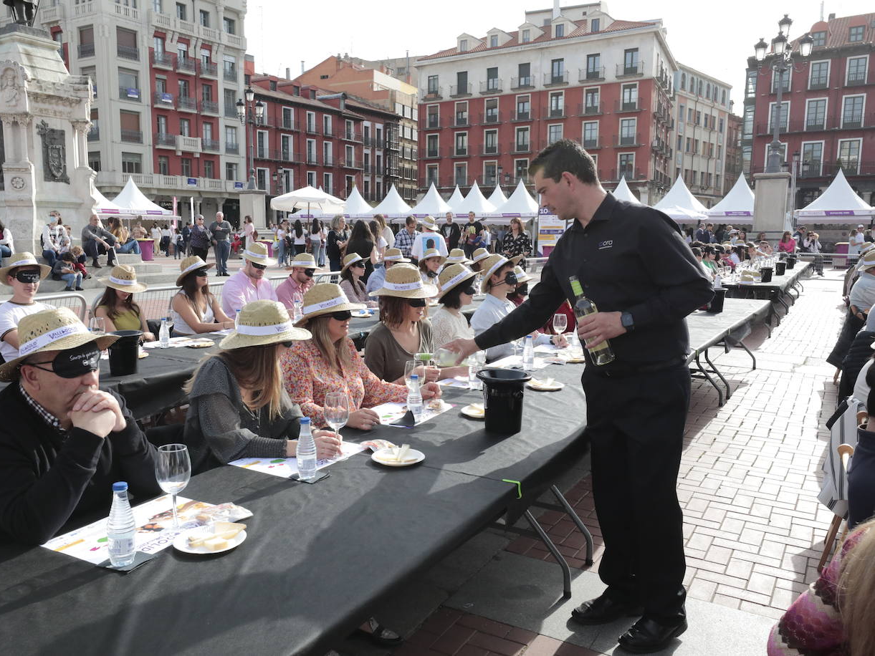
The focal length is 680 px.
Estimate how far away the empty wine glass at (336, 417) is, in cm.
276.0
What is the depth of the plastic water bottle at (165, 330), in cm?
569.9
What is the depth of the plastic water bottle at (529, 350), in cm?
480.5
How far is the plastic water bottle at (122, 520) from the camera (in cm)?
190.2
